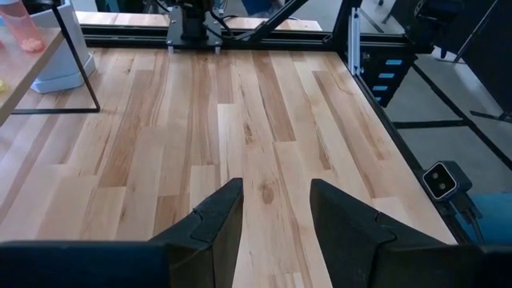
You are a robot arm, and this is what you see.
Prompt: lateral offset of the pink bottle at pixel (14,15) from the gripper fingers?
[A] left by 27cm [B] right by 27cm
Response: [A] left by 27cm

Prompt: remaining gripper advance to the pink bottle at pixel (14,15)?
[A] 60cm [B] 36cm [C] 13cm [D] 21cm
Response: [D] 21cm

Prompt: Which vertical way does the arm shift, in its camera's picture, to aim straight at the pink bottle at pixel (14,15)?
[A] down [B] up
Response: [B] up

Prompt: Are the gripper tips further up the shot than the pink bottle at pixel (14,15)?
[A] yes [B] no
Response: [B] no

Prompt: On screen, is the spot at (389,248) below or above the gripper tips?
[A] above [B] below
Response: [B] below

